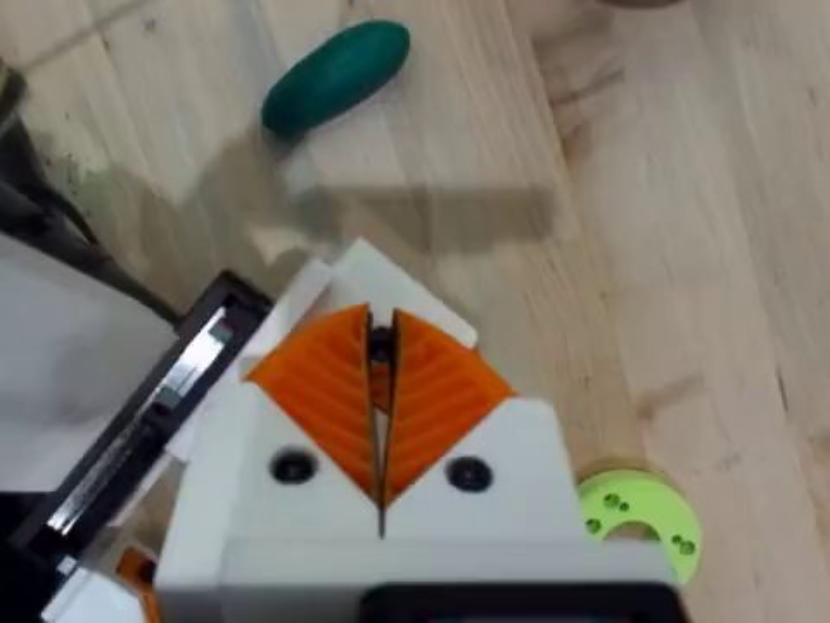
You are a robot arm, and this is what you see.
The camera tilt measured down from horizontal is 79°.
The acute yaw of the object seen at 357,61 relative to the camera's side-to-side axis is 32°.
